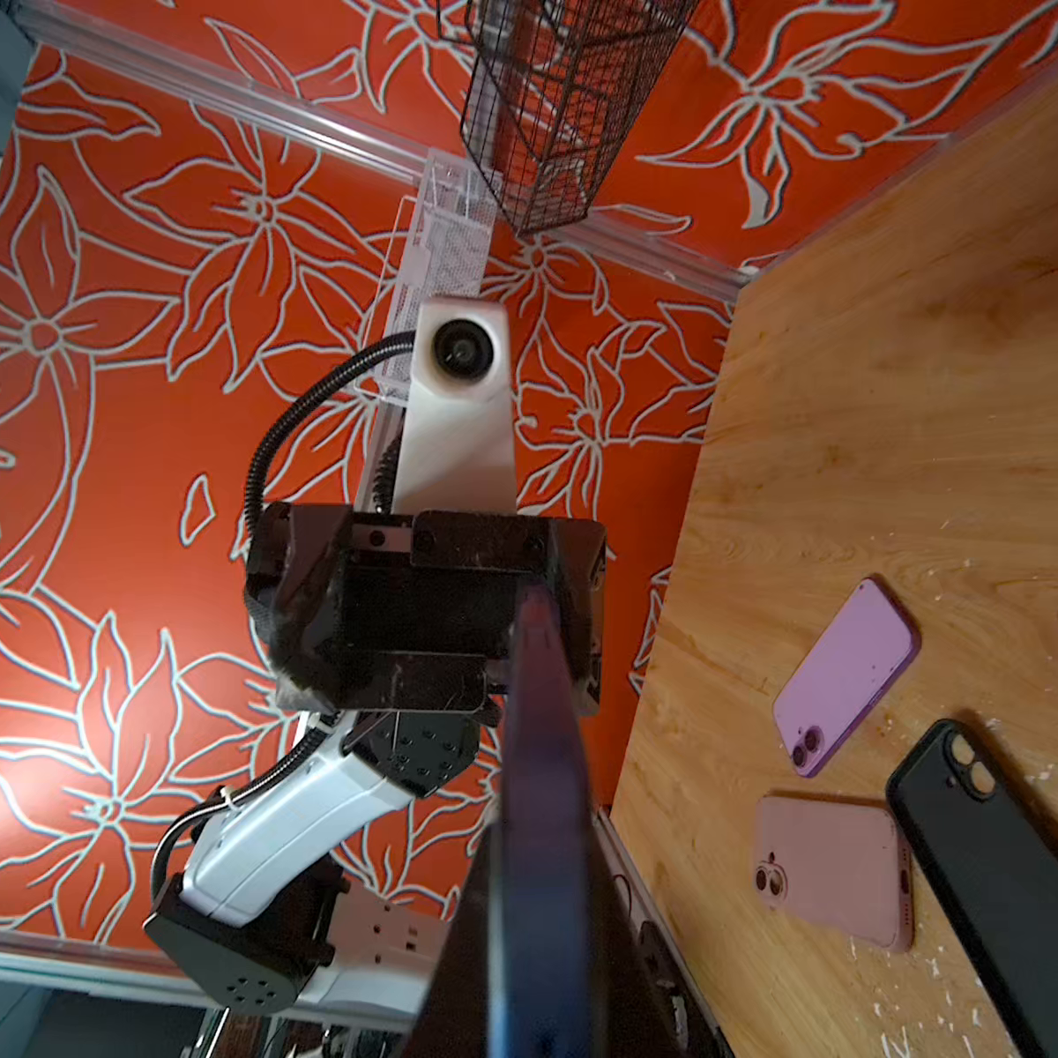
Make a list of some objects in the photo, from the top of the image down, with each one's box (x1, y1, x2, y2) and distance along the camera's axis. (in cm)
1. pink phone case: [772, 577, 919, 778], 42.8 cm
2. pink phone case: [753, 796, 913, 952], 40.0 cm

